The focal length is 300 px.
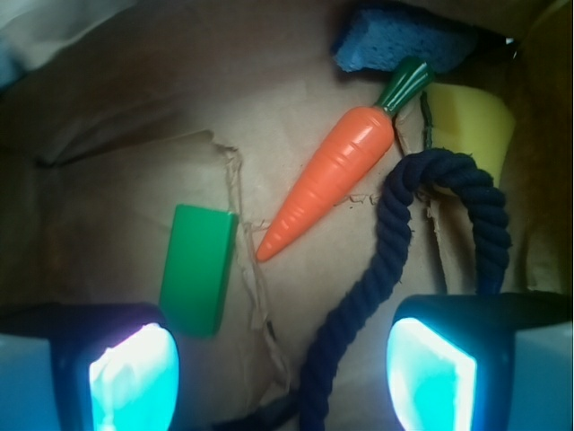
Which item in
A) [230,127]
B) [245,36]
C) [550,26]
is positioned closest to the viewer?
[550,26]

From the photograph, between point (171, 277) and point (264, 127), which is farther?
point (264, 127)

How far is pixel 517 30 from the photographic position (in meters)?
0.109

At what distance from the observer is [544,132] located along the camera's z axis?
149mm

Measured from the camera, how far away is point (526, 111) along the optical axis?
0.154 meters

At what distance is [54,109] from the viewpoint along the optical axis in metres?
0.114

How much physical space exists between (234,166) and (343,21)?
0.305 feet

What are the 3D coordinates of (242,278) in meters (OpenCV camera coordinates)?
(-0.016, 0.031, 0.156)

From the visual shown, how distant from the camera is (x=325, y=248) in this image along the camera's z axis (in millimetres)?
167

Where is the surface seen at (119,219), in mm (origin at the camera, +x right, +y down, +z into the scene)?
(-82, 0, 155)

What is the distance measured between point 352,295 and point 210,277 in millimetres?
77

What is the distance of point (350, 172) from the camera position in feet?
0.466

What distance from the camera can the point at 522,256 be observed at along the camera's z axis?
16.6 centimetres

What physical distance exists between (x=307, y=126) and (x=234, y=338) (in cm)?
12.2

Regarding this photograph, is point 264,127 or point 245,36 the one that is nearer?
point 245,36

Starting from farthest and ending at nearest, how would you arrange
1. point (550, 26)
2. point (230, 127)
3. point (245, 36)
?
point (230, 127) → point (245, 36) → point (550, 26)

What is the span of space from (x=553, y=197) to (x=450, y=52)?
3.91 inches

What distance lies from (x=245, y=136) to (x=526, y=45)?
141 millimetres

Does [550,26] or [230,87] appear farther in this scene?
[230,87]

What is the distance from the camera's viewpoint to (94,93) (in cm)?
12.7

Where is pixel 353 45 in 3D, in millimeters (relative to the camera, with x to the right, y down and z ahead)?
(40, -86, 141)

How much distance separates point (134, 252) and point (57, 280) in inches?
1.62

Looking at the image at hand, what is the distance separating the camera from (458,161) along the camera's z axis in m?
0.130
